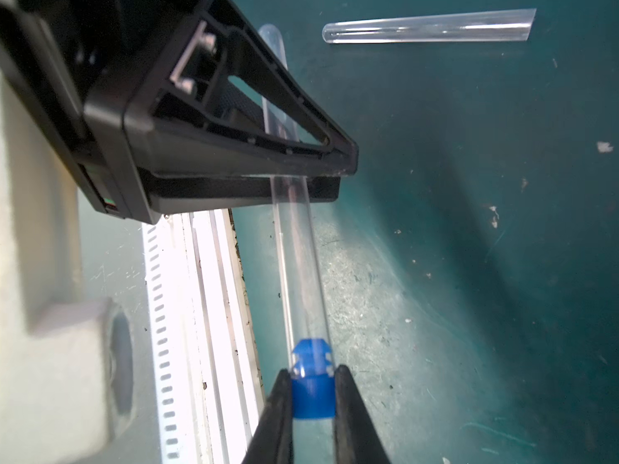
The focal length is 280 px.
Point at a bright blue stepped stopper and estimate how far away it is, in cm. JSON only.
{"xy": [312, 395], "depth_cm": 8.7}
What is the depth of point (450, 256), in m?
0.179
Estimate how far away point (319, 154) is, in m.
0.115
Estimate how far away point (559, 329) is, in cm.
14.9
